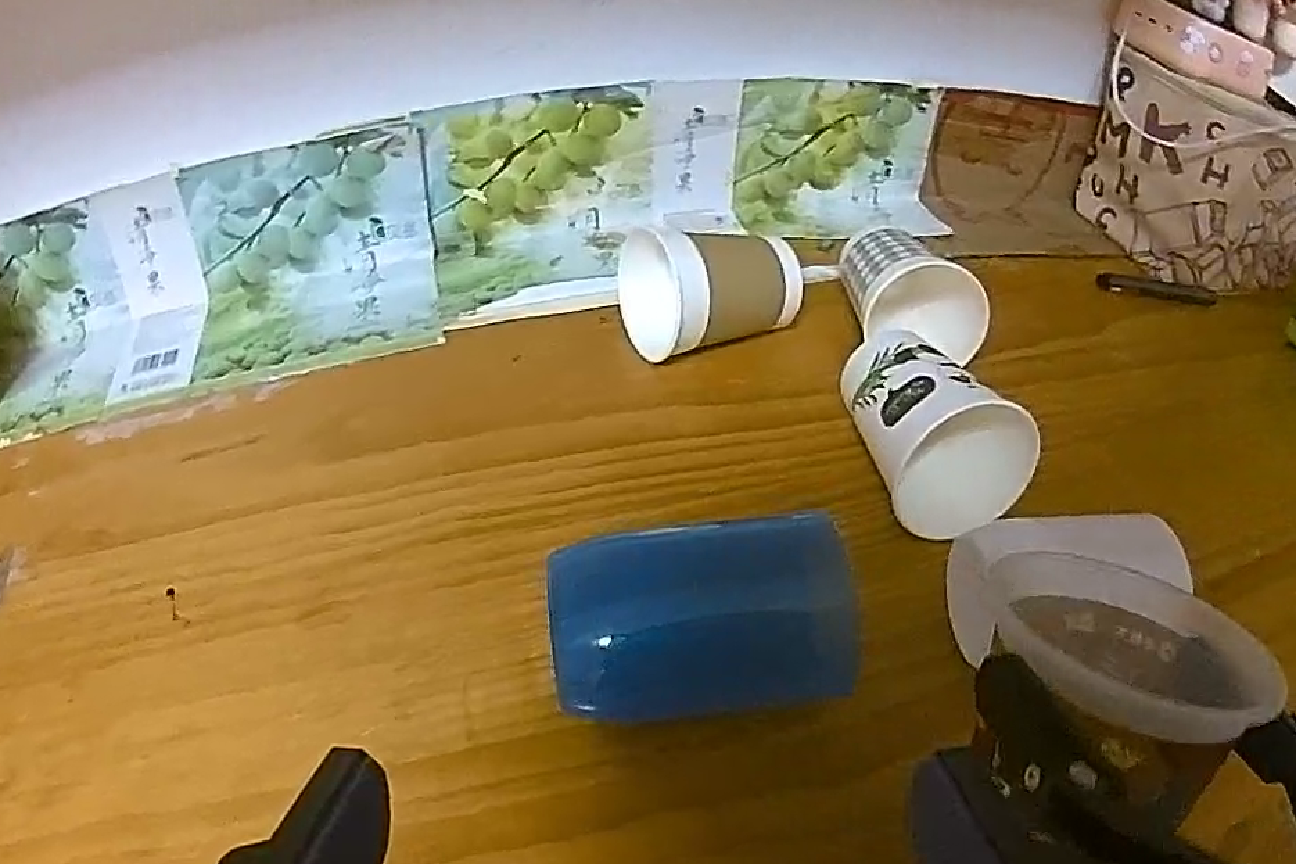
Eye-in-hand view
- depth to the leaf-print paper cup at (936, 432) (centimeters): 32.8
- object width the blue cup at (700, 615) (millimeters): 64
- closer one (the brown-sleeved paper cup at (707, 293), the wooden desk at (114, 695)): wooden desk
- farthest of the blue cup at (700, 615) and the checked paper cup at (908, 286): checked paper cup
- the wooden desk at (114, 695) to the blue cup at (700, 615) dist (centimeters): 24.2
